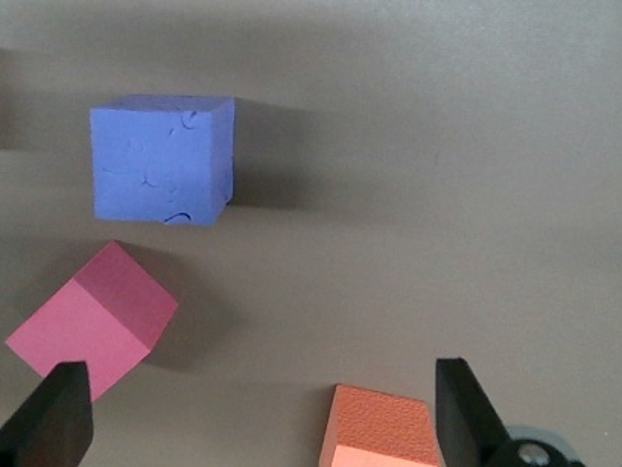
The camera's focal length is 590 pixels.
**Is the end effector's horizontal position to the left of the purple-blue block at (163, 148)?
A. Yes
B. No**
B

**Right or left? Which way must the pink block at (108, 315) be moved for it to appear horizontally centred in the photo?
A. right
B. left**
A

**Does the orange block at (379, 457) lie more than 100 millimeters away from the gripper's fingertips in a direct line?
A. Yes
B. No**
A

